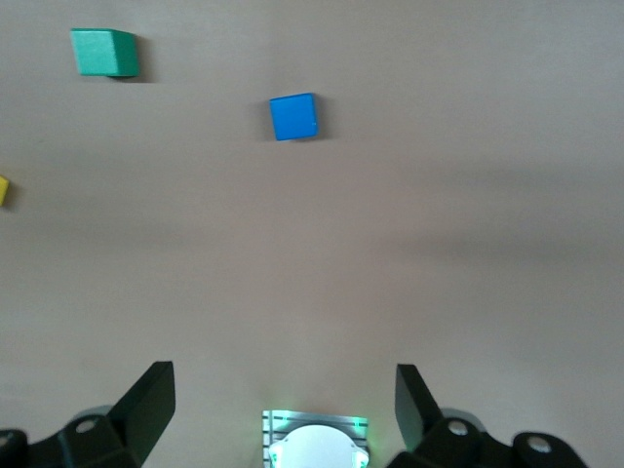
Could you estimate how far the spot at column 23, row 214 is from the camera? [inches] About 22.7 inches.
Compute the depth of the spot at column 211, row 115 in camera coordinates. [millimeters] About 502 millimeters.
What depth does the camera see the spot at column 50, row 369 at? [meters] About 0.694 meters.
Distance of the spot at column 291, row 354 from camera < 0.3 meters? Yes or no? No.
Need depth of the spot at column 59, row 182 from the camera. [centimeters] About 55.2 centimeters.
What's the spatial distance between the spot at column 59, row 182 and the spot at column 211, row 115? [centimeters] About 25.7 centimeters.
